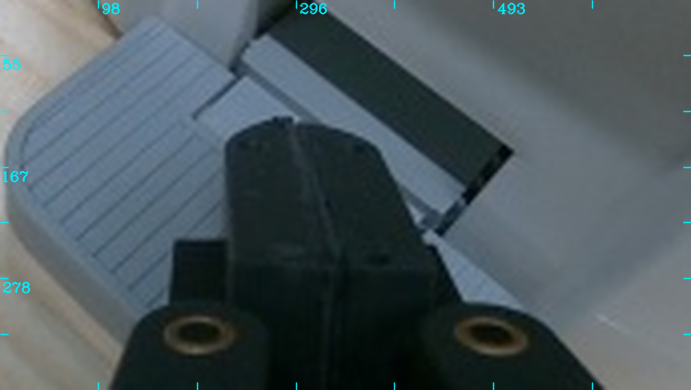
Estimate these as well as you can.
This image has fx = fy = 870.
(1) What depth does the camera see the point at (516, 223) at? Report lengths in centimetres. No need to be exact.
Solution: 11 centimetres
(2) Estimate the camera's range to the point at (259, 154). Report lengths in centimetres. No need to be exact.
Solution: 9 centimetres
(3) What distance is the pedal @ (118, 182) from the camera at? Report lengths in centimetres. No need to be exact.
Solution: 11 centimetres
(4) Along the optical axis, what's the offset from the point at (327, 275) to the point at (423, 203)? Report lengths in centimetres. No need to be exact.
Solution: 3 centimetres
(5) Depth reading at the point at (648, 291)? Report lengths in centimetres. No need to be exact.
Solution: 10 centimetres
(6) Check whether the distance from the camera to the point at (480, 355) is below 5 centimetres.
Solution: No
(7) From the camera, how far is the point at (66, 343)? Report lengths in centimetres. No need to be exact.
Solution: 11 centimetres
